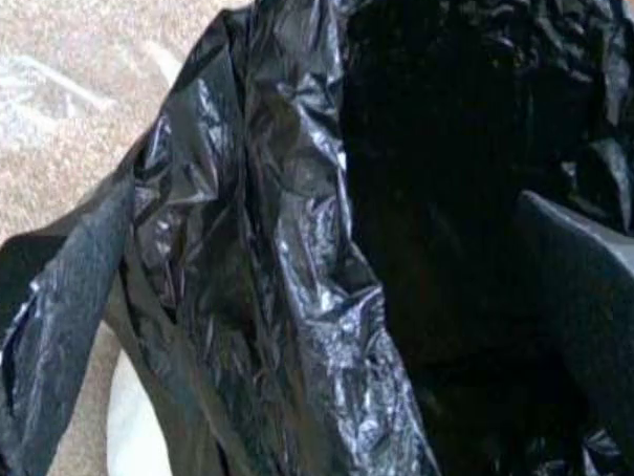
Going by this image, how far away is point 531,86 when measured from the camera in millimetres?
239

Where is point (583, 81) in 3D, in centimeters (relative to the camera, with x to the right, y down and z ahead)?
(11.9, -5.3, 23.4)

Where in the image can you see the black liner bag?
(286, 254)

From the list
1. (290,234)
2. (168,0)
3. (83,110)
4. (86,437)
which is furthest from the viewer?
(168,0)

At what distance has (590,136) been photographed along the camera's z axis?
244 mm

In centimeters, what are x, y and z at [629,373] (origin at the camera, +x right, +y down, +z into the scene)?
(5.1, 1.7, 8.8)

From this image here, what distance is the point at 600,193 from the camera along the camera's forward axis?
0.247m

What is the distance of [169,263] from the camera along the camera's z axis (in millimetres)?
126

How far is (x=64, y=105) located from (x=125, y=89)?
0.049m

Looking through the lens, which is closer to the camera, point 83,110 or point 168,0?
point 83,110

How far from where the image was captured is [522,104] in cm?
24.5

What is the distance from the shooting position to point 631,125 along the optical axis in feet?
0.777

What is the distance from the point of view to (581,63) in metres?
0.230

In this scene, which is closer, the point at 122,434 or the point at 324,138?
the point at 324,138

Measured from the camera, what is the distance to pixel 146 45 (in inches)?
16.13

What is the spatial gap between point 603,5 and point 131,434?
0.993 ft

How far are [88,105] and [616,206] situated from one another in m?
0.337

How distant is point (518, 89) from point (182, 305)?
18.5 cm
